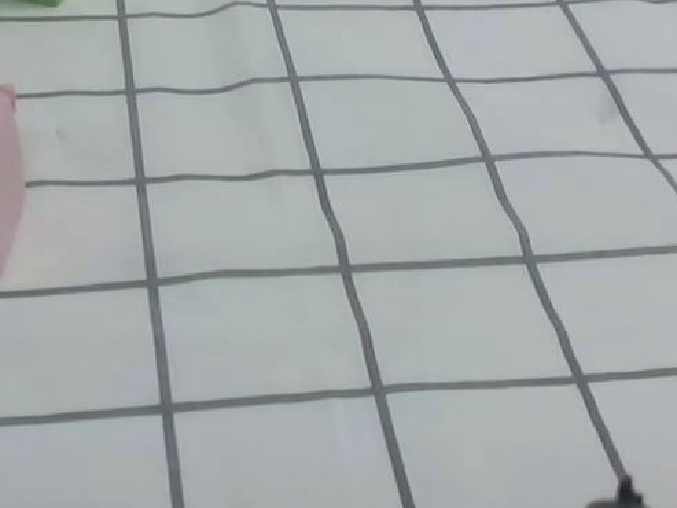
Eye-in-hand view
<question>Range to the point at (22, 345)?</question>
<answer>28.1 cm</answer>
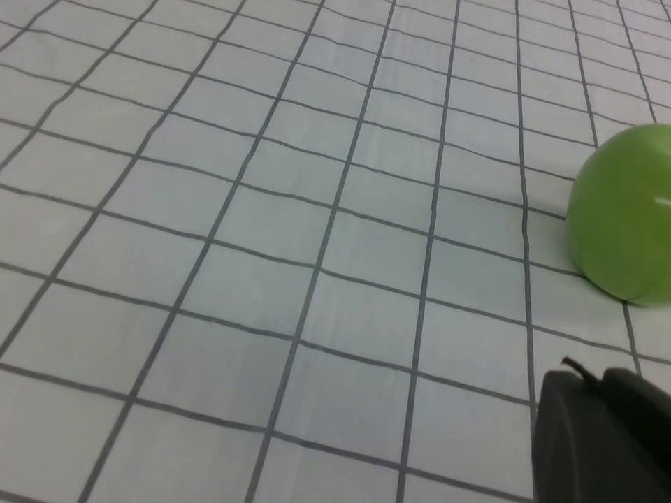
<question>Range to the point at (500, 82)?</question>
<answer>41.7 cm</answer>
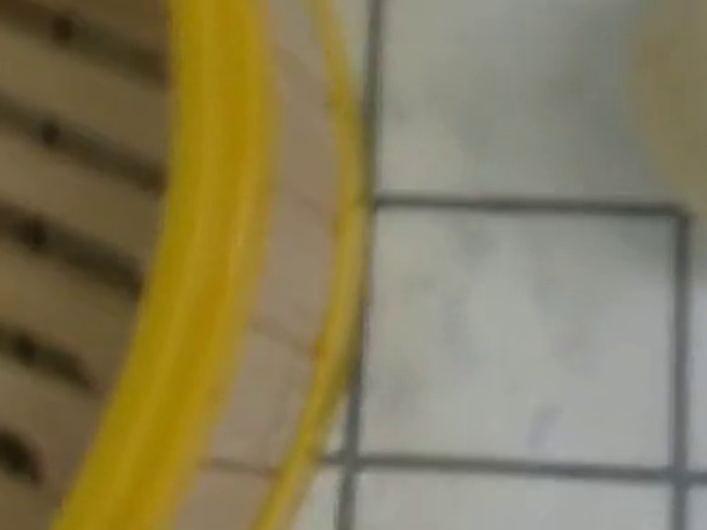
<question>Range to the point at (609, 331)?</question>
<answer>24.9 cm</answer>
